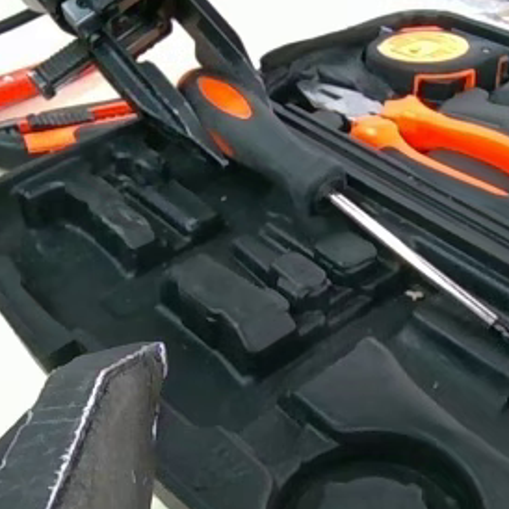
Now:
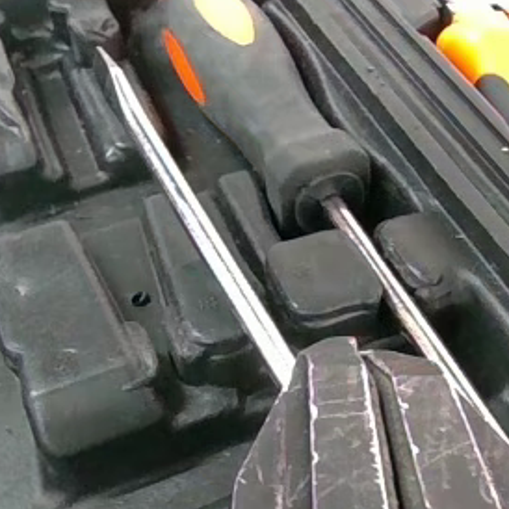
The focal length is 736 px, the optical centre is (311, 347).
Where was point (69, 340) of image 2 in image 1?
[238, 302]
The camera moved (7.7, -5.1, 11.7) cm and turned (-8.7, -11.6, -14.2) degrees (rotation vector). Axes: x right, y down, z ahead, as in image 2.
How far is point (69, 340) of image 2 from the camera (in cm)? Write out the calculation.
Same point in image 1: (238, 302)
Lens distortion: small
Without the rotation = (238, 302) rotated by (8.7, 11.6, 14.2) degrees = (414, 190)
Parallax in x = 414 - 69 = 345 px
Pixels from centre = 414 - 311 = 103 px
Depth = (focal length * move right - pixels from centre * move ahead) / parallax = (736 * 7.7 - 103 * 11.7) / 345 = (5667.2 - 1205.1) / 345 = 4462.1 / 345 = 12.9 cm
